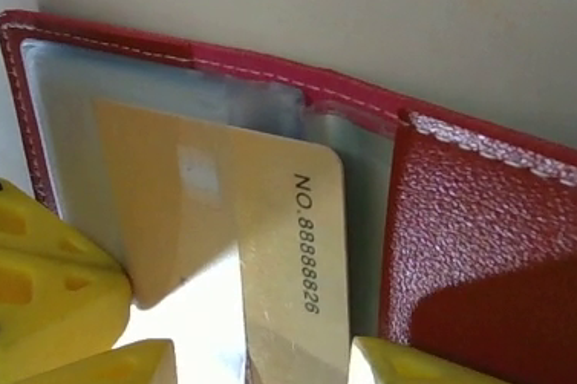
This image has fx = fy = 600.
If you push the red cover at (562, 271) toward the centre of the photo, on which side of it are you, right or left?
right

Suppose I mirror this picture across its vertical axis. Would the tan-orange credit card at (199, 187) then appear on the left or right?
right

